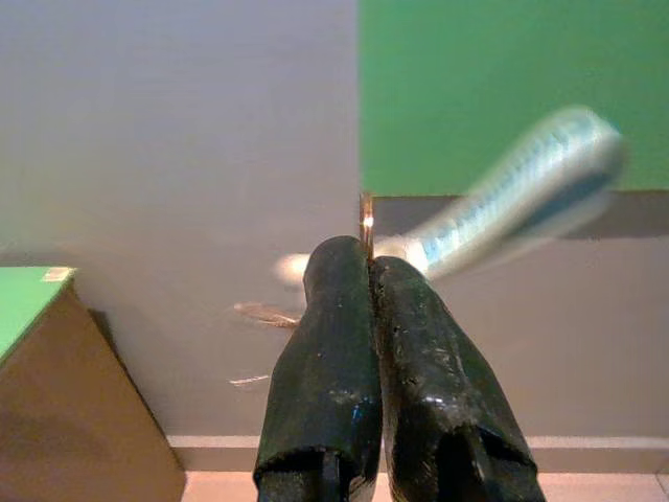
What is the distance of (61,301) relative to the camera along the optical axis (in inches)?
20.14

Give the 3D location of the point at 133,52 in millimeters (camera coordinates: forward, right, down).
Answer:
(374, -178, -173)

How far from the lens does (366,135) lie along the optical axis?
39.5cm

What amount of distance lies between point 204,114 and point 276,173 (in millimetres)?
87

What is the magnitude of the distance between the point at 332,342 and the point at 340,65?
34.7 cm

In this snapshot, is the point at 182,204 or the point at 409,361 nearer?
the point at 409,361

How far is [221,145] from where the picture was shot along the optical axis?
0.420m

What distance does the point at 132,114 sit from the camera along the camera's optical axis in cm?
40.6

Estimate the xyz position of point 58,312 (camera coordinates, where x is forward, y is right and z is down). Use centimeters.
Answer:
(51.0, -33.3, 7.8)

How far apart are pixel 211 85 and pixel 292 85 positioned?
75 millimetres

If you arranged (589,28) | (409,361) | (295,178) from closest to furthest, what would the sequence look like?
1. (409,361)
2. (589,28)
3. (295,178)

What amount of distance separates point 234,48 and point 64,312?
0.384m

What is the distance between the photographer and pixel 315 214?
1.481 ft

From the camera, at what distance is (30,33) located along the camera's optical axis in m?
0.368

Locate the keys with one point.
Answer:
[369,225]

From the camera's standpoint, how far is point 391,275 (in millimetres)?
81

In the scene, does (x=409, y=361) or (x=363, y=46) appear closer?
(x=409, y=361)

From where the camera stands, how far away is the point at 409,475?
0.203ft

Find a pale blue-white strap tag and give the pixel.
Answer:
(523, 187)
